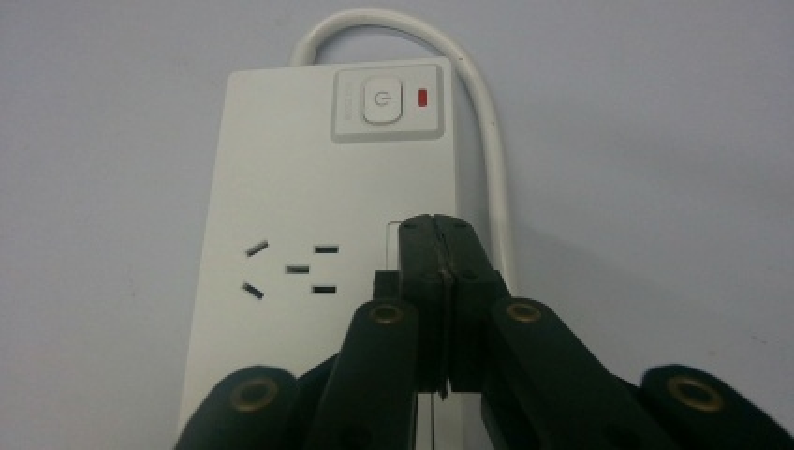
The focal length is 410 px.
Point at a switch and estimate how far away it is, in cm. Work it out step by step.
Location: (384, 87)
Opposite edges: (364, 100), (401, 100)
Size in pixels = 401 - 364 = 37 px
Physical size ~ 1.3 cm
Distance = focal length * physical size / size in pixels = 410 * 1.3 / 37 = 14.4 cm
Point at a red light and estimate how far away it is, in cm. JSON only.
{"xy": [422, 90], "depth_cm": 13.7}
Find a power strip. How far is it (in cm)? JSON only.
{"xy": [334, 164], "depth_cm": 13.7}
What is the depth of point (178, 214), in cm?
16.7
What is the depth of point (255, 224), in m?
0.135
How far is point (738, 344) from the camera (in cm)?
12.9
